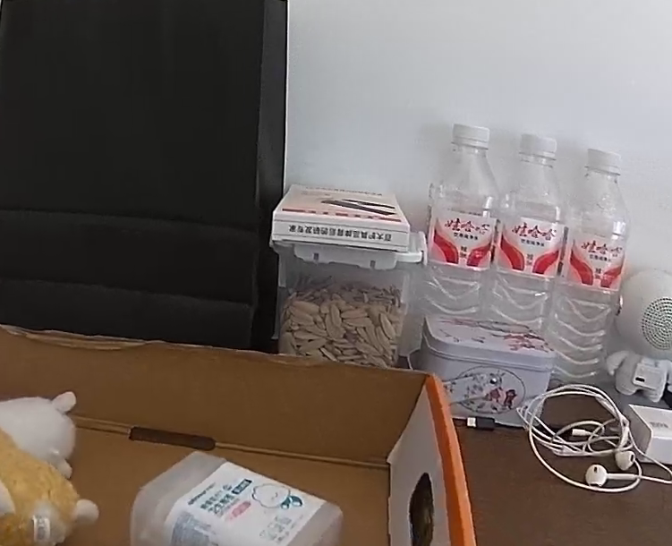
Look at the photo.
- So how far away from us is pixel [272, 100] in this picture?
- Approx. 21.0 in.
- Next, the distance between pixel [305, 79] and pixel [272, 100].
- Approx. 3.2 in.
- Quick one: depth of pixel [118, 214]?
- Approx. 21.0 in.
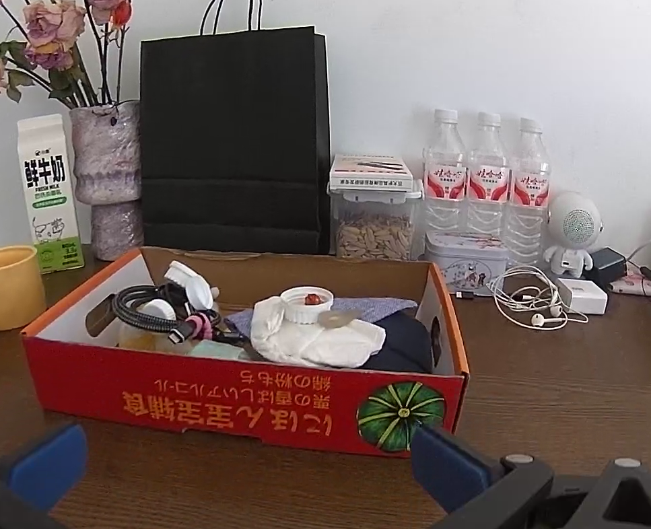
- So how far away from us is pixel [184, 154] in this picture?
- Approx. 25.5 in.
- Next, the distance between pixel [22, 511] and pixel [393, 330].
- Approx. 14.2 in.
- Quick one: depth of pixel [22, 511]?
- Approx. 2.3 in.
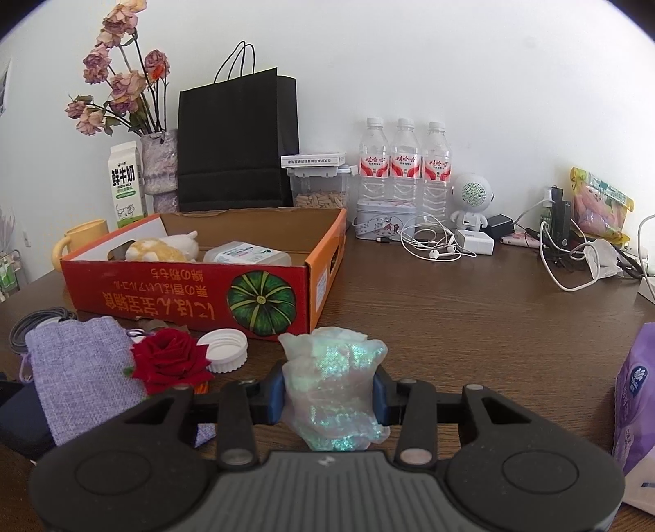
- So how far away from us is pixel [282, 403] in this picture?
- Approx. 4.3 in.
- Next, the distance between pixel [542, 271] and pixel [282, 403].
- Approx. 18.7 in.
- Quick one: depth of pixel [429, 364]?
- Approx. 8.9 in.
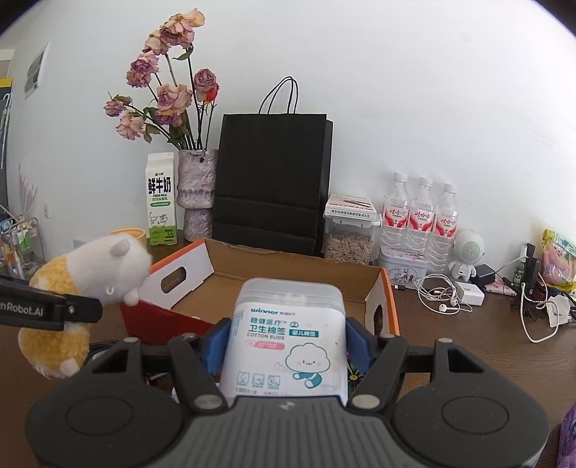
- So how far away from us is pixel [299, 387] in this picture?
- Approx. 4.1 in.
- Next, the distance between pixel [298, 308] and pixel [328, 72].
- Approx. 24.9 in.
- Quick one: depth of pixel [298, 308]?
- Approx. 5.1 in.
